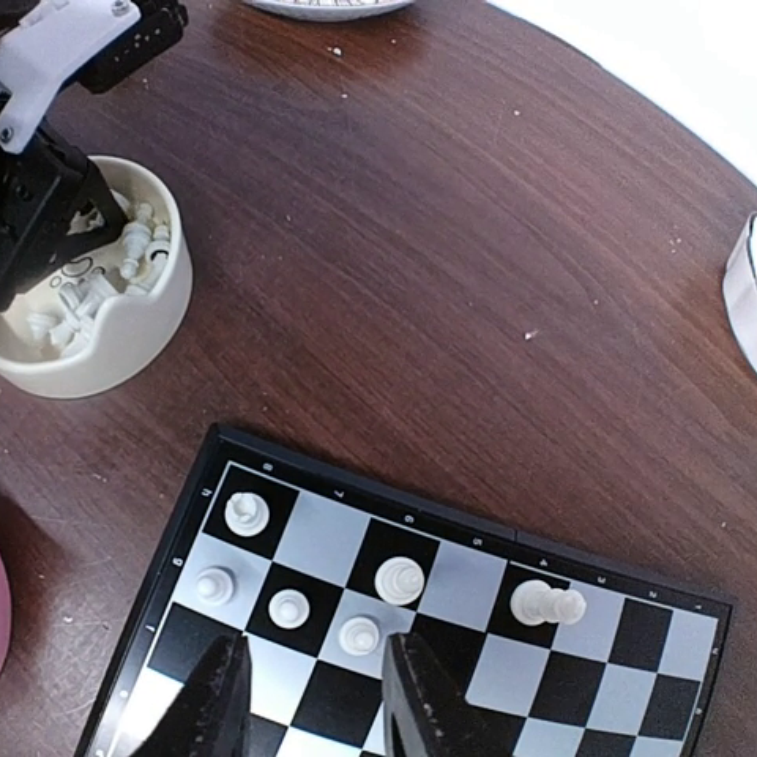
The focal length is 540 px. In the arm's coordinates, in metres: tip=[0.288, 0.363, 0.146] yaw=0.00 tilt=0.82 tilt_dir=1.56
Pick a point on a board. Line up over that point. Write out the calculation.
Board: pixel (614, 685)
Spot straight below the gripper: (313, 625)
Error right in the image ≈ 0.135 m
Error up in the image ≈ -0.043 m
Image right, in the arm's axes = (cos(yaw), sin(yaw)) = (cos(0.00), sin(0.00)) = (1.000, 0.000)
Image up, in the arm's axes = (-sin(yaw), cos(yaw)) = (0.000, 1.000)
Move = error right × image right + error up × image up = 0.135 × (1.000, 0.000) + (-0.043) × (0.000, 1.000) = (0.135, -0.043) m
Goal = tip + move = (0.288, 0.363) + (0.135, -0.043) = (0.423, 0.320) m
Distance to move = √(0.135² + (-0.043)²) = 0.142 m
Lined up already (within 0.02 m)? 0.142 ≥ 0.02, so no
